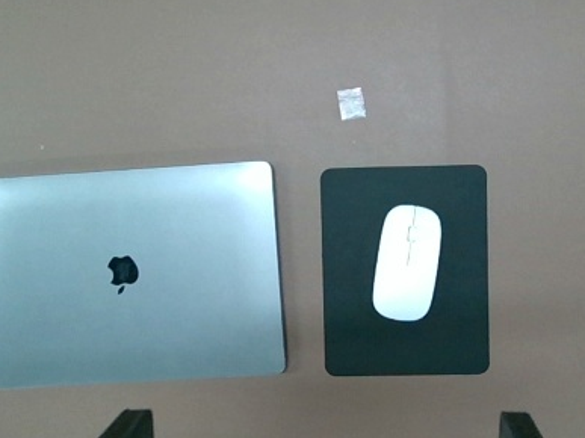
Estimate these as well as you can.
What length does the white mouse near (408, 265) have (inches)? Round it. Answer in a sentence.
The true length of the white mouse near (408, 265), not its pixel size, is 4 inches.
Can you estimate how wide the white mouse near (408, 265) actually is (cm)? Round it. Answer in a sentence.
The true width of the white mouse near (408, 265) is 6 centimeters.
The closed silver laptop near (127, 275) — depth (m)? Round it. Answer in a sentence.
Seen from the camera, the closed silver laptop near (127, 275) lies at a depth of 0.57 meters.
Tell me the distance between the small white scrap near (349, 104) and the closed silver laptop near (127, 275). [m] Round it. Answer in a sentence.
distance from the small white scrap near (349, 104) to the closed silver laptop near (127, 275) is roughly 0.28 meters
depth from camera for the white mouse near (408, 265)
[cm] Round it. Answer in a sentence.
Along the camera's viewing axis, the white mouse near (408, 265) is 56 centimeters out.
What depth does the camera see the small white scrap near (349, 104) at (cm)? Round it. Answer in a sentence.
The camera sees the small white scrap near (349, 104) at a depth of 58 centimeters.
